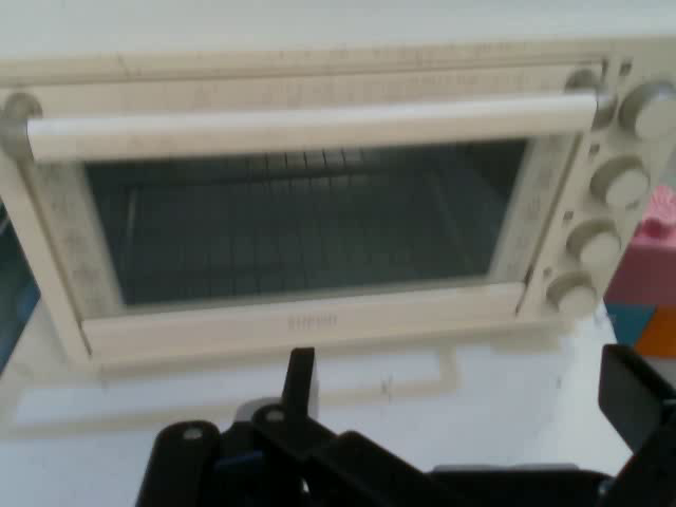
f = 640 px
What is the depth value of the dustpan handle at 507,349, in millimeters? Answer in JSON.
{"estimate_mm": null}

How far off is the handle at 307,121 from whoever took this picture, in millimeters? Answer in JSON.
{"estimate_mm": 381}

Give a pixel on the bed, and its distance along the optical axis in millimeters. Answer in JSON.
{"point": null, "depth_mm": null}

